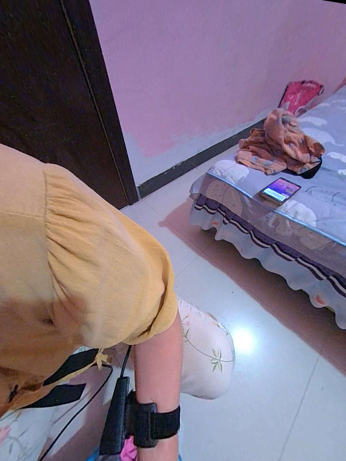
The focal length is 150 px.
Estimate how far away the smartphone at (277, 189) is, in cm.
49.8
